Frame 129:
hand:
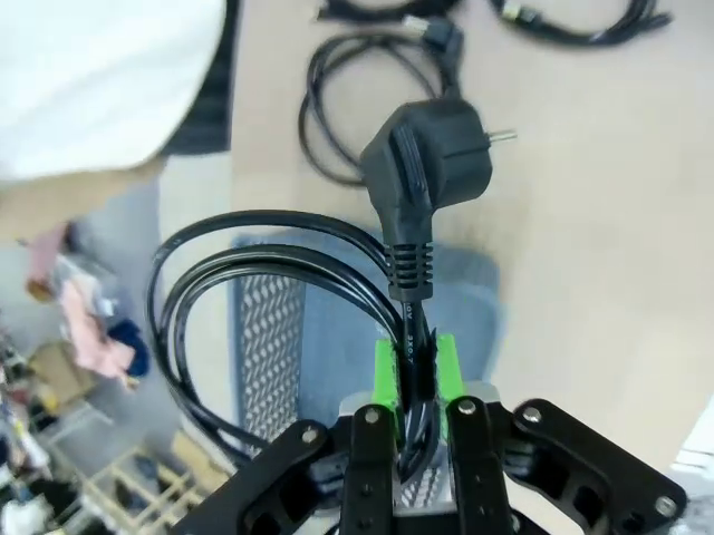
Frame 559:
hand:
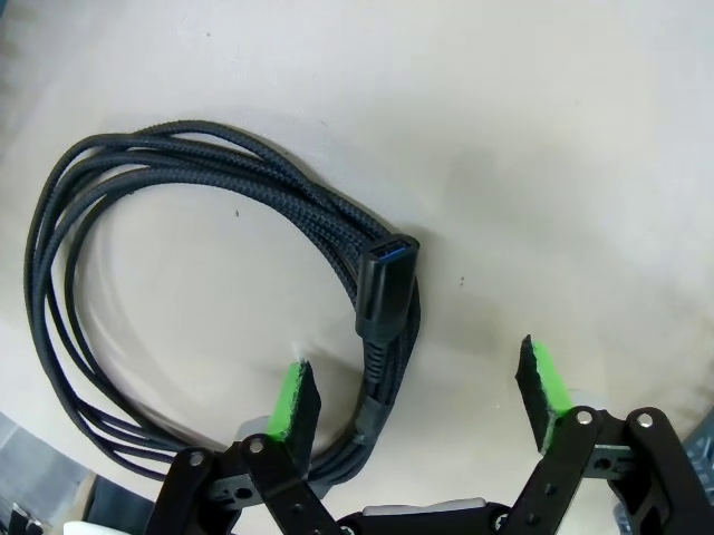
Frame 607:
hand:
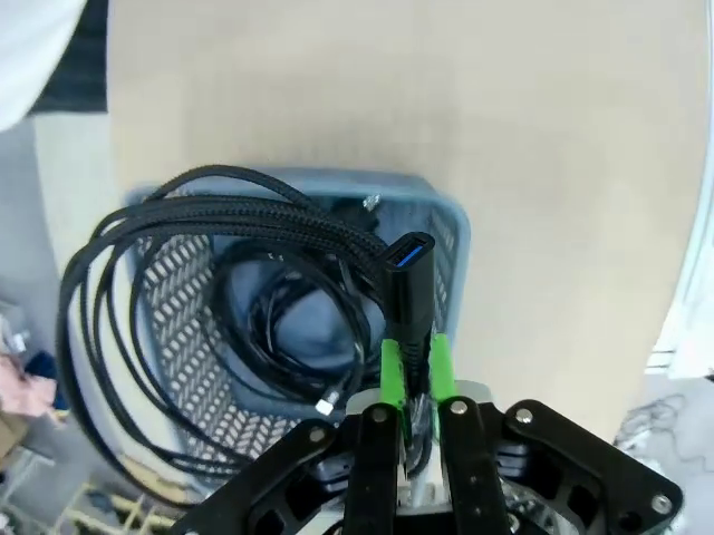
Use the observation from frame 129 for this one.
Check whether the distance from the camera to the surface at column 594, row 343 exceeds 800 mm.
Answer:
No.
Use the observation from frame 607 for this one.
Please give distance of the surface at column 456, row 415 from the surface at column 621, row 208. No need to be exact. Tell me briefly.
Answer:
326 mm or so.
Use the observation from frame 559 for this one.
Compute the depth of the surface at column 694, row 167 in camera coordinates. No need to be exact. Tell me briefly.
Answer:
It's 119 mm away.
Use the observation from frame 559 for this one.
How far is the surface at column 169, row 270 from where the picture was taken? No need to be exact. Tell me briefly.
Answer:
That's 145 mm.
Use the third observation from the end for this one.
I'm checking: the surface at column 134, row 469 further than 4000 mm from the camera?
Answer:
No.
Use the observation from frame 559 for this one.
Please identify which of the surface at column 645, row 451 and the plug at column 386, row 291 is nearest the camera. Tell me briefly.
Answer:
The closer one is the surface at column 645, row 451.
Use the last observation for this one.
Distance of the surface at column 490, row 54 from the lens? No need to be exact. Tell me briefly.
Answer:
The surface at column 490, row 54 sits about 284 mm away.
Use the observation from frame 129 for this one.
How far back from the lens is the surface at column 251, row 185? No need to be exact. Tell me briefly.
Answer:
The depth is 446 mm.
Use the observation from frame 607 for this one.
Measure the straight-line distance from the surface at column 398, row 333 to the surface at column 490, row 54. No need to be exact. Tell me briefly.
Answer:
Roughly 268 mm in a straight line.
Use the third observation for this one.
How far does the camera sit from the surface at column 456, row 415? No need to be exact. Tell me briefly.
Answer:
About 103 mm.
